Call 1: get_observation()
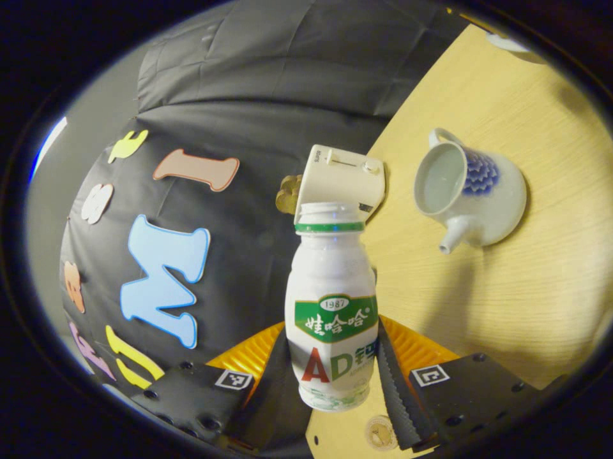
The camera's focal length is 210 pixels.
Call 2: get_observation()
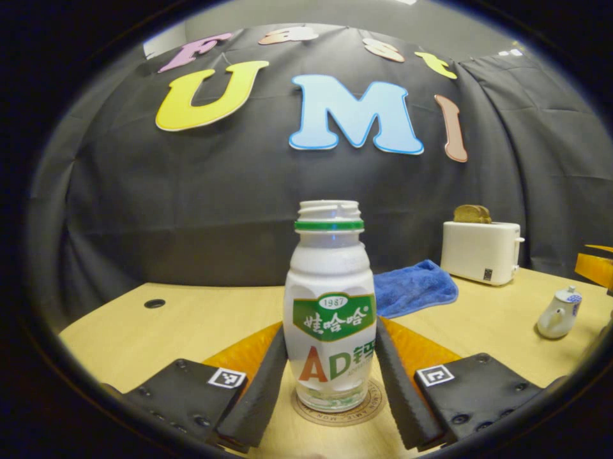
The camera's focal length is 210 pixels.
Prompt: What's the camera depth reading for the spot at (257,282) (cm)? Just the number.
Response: 50.3

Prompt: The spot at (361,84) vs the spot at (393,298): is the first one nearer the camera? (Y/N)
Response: N.

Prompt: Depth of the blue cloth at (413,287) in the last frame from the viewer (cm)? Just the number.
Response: 37.4

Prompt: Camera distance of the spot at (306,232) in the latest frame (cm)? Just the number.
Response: 10.2

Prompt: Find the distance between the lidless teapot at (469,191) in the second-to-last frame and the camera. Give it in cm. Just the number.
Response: 9.5

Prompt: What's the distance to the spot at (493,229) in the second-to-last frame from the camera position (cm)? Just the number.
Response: 10.0

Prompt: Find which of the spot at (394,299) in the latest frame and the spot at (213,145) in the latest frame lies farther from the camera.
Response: spot at (213,145) in the latest frame

